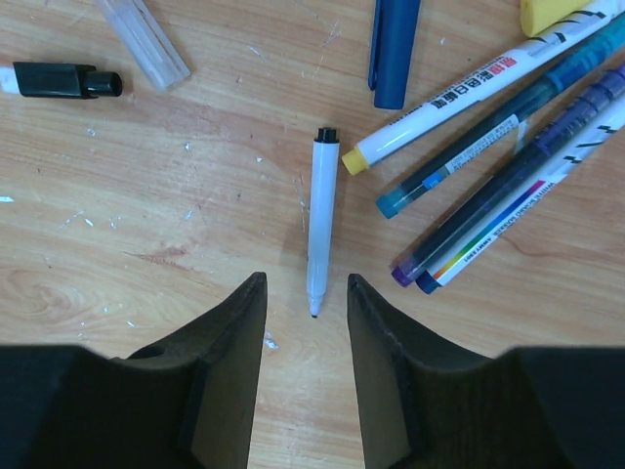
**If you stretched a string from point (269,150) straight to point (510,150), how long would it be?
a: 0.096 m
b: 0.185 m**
a

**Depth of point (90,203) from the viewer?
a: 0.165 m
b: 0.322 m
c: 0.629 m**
a

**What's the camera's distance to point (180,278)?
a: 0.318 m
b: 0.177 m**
b

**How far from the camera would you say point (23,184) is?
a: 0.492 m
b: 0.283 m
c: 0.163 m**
c

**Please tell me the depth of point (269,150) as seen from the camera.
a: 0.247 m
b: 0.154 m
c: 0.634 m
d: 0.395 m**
b

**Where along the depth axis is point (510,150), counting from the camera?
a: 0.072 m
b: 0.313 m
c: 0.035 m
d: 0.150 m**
d

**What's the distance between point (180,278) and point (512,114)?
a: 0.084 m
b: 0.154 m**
b

